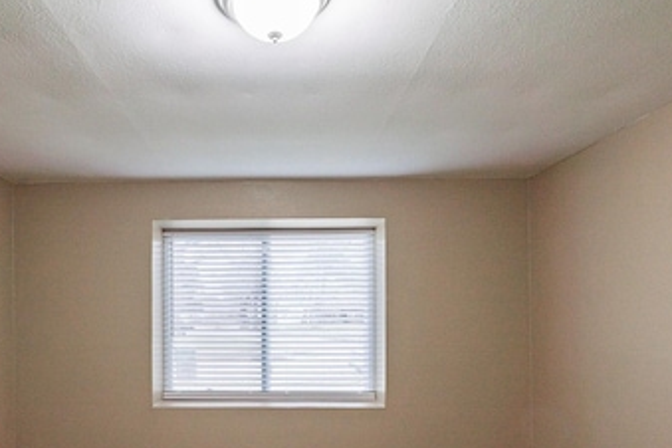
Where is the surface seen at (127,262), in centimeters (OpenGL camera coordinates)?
(-139, -26, -330)

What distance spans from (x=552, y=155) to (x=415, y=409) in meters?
1.72

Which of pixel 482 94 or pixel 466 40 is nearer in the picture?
pixel 466 40

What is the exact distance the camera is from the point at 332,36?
1759 millimetres

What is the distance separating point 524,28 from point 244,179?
2043 mm

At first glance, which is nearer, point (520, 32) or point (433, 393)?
point (520, 32)

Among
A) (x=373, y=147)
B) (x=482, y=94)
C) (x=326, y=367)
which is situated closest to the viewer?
(x=482, y=94)

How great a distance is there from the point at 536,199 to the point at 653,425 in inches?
62.0

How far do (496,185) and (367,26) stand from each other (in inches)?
87.0

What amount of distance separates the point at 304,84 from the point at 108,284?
2036 millimetres

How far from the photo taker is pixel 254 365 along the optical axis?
3.48m

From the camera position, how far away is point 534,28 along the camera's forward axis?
5.93ft

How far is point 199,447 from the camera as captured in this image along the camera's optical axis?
3.18m

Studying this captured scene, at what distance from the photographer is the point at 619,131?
9.34 feet

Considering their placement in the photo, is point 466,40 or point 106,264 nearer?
point 466,40

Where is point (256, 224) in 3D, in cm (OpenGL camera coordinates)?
(-56, -2, -356)

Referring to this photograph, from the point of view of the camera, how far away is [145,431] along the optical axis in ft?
10.3

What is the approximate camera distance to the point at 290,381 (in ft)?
11.4

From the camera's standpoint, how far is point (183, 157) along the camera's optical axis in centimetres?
292

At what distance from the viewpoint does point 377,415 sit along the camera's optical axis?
336cm

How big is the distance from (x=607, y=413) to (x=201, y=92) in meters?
2.48

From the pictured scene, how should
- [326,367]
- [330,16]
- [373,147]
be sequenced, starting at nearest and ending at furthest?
1. [330,16]
2. [373,147]
3. [326,367]

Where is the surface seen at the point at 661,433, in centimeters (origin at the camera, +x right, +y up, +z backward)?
(137, -92, -239)
